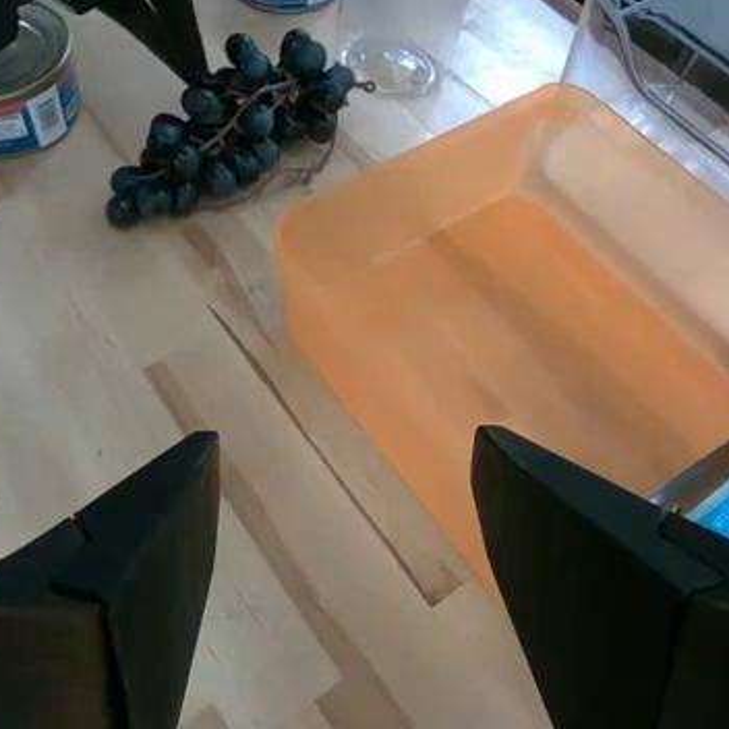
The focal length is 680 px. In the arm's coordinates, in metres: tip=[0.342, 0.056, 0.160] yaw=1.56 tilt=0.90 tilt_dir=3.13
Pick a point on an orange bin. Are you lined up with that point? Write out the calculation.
Orange bin: at (537, 290)
Where the gripper would land if lowered vertically: (319, 631)
Offset right in the image ≈ 0.115 m
Offset up in the image ≈ 0.166 m
Image right, in the arm's axes = (cos(yaw), sin(yaw)) = (cos(1.56), sin(1.56)) = (0.011, 1.000)
Image up, in the arm's axes = (-sin(yaw), cos(yaw)) = (-1.000, 0.011)
Move = offset right · image right + offset up · image up = 0.115 · (0.011, 1.000) + 0.166 · (-1.000, 0.011) = (-0.165, 0.117) m
New position = tip + move = (0.342, 0.056) + (-0.165, 0.117) = (0.177, 0.173) m
Length of the move = √((-0.165)² + 0.117²) = 0.202 m
Lined up (within 0.02 m)? 0.202 ≥ 0.02, so no
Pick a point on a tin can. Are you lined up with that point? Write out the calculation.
Tin can: at (7, 106)
Where the gripper would land if lowered vertically: (319, 631)
Offset right in the image ≈ -0.158 m
Offset up in the image ≈ 0.242 m
Image right, in the arm's axes = (cos(yaw), sin(yaw)) = (cos(1.56), sin(1.56)) = (0.011, 1.000)
Image up, in the arm's axes = (-sin(yaw), cos(yaw)) = (-1.000, 0.011)
Move = offset right · image right + offset up · image up = -0.158 · (0.011, 1.000) + 0.242 · (-1.000, 0.011) = (-0.244, -0.155) m
New position = tip + move = (0.342, 0.056) + (-0.244, -0.155) = (0.098, -0.099) m
Length of the move = √((-0.244)² + (-0.155)²) = 0.289 m
Lined up (within 0.02 m)? 0.289 ≥ 0.02, so no
